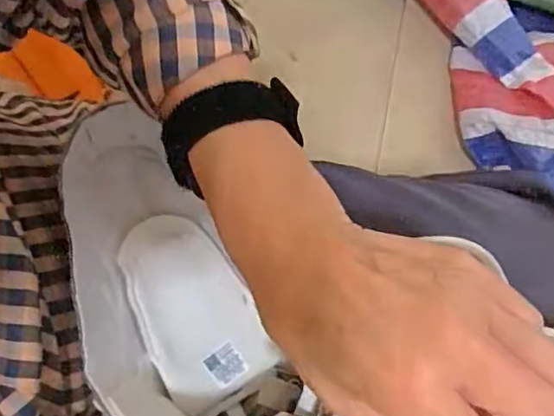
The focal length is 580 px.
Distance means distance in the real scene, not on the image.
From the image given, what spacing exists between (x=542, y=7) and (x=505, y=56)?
0.168 meters

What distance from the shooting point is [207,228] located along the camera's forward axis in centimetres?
38.6

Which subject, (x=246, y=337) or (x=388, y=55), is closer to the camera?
(x=246, y=337)

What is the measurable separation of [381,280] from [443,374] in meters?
0.039

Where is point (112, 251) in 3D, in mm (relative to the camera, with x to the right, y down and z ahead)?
(-106, 28, 369)

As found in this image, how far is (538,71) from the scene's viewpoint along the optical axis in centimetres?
81.8

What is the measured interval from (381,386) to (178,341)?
0.219 m

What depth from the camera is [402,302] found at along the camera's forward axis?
205 mm

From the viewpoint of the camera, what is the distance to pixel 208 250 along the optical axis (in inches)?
15.38

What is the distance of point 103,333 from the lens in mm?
334

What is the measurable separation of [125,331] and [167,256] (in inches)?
2.19

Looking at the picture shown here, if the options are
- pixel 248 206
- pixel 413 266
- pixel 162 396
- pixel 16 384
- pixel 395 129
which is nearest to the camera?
pixel 413 266

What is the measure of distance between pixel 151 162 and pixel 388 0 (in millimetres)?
672

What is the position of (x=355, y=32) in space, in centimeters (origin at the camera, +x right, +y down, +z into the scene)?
(12.2, -27.4, 91.0)

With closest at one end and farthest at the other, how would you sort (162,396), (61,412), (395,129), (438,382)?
(438,382) < (61,412) < (162,396) < (395,129)

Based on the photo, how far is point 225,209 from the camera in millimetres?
242

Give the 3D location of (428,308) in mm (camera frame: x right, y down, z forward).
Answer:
(53, 35, 204)

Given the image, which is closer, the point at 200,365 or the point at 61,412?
the point at 61,412

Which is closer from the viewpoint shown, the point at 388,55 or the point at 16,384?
the point at 16,384

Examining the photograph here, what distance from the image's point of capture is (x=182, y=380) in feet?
1.255

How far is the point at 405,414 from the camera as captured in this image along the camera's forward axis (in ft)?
0.630

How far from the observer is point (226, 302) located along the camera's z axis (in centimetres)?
39.9

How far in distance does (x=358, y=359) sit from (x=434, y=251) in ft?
0.181
